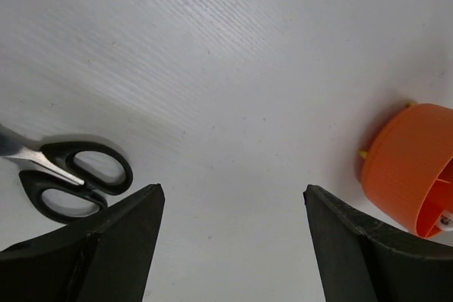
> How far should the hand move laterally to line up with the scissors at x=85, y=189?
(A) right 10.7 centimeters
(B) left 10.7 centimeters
(B) left 10.7 centimeters
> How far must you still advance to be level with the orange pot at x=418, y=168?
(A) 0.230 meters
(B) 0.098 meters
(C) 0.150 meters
(B) 0.098 meters
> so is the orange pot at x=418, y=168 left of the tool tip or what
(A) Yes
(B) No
(B) No
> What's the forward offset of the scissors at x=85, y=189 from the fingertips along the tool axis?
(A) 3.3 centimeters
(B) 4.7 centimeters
(A) 3.3 centimeters
